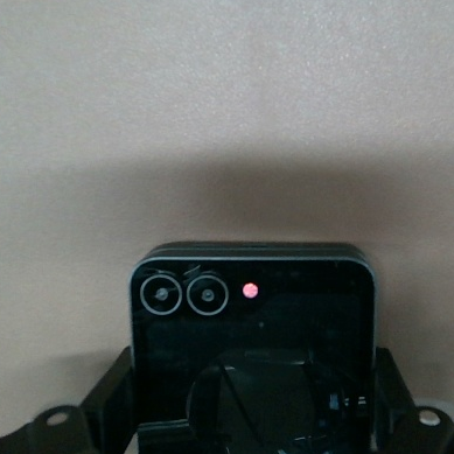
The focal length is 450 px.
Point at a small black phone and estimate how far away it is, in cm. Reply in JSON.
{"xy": [253, 347], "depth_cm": 13.1}
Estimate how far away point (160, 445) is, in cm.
13.4
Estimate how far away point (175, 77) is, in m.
0.134
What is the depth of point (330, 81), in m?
0.133
